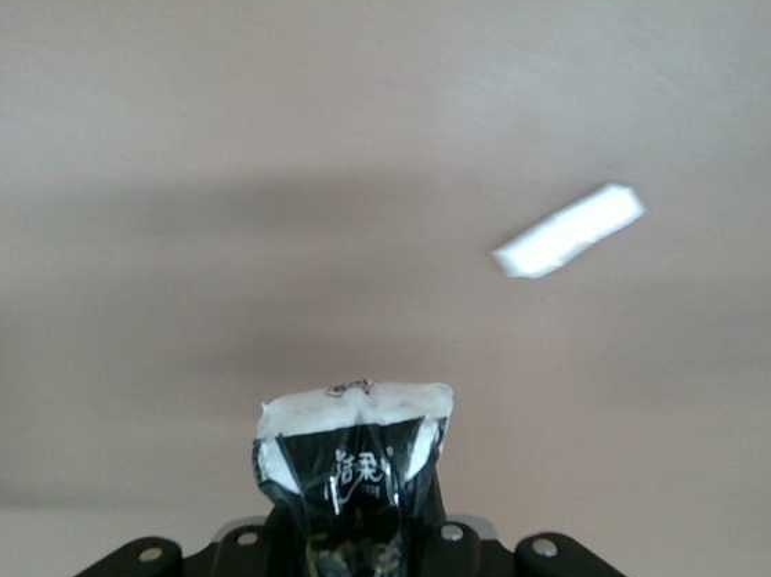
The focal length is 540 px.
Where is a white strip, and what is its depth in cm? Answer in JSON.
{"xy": [560, 238], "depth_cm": 29.1}
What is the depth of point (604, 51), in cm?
27.2
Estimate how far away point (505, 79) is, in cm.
27.9
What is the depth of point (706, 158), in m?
0.283
